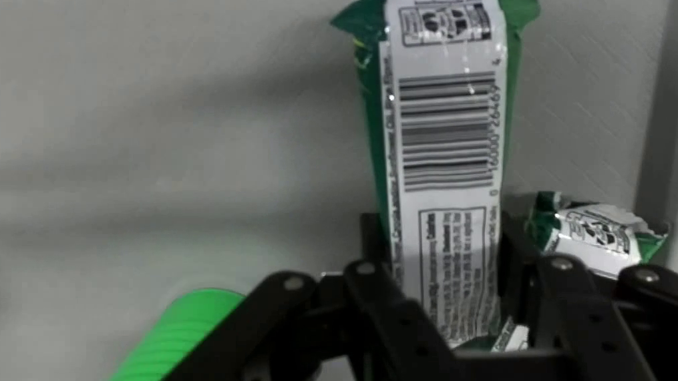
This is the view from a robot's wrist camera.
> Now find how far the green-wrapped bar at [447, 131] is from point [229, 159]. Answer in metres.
approx 0.100 metres
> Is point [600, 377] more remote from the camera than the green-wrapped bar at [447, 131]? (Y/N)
N
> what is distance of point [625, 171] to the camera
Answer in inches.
It's 7.0 inches away.
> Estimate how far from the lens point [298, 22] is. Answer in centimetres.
Estimated at 16.9 centimetres.
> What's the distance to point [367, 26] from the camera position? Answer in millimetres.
That's 123 millimetres.
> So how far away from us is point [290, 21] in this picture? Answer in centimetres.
I'd say 16.9 centimetres.
